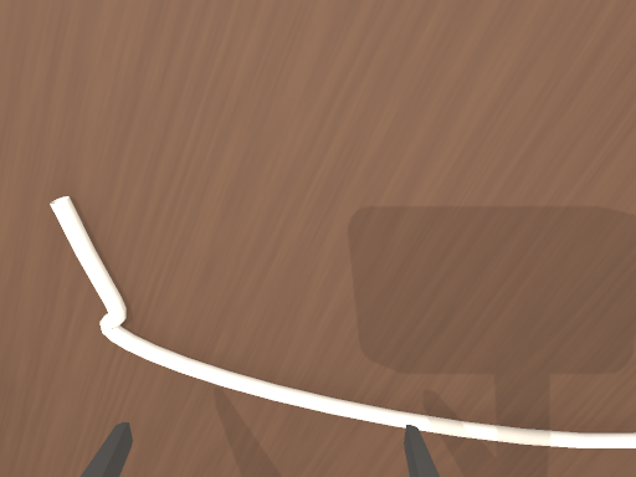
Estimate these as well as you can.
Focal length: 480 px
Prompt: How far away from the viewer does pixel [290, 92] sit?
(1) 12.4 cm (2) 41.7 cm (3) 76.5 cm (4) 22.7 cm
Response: (1)

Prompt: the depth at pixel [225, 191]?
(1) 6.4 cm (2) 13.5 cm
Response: (2)

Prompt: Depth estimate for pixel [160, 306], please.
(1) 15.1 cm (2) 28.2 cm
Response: (1)

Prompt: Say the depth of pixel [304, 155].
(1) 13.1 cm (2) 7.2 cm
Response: (1)

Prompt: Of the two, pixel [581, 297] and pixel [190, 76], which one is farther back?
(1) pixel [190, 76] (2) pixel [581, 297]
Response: (2)

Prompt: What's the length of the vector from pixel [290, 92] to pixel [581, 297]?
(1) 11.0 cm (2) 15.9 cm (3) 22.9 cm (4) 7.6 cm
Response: (1)

